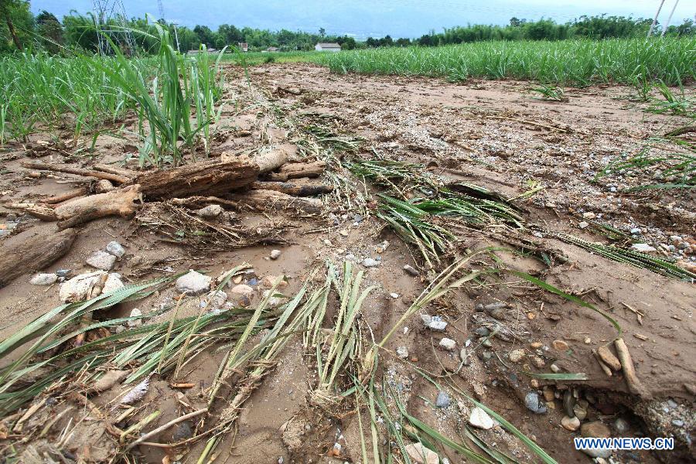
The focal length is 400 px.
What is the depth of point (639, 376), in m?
1.093
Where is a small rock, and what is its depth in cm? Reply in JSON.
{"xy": [79, 286], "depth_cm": 132.1}
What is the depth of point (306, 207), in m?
1.867
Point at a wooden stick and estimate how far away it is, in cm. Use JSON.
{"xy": [74, 171], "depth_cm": 185.8}
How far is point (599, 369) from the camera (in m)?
1.140
